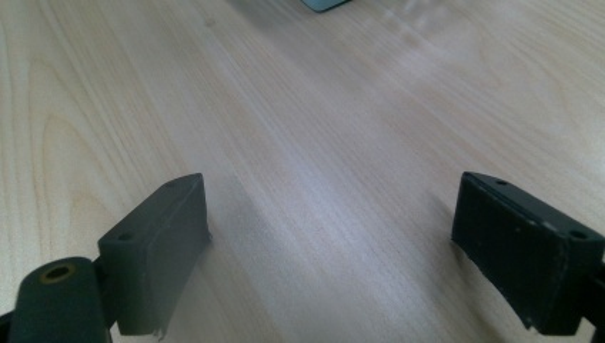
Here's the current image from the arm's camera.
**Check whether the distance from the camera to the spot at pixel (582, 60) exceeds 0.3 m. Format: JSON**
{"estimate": false}

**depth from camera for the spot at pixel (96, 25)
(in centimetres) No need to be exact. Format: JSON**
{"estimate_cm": 16}

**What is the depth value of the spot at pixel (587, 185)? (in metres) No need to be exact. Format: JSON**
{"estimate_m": 0.11}

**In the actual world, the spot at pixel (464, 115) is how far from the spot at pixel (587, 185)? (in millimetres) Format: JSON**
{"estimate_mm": 47}

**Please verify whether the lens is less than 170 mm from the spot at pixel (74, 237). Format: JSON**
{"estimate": true}

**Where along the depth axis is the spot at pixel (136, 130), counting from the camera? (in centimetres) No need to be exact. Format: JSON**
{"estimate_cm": 12}

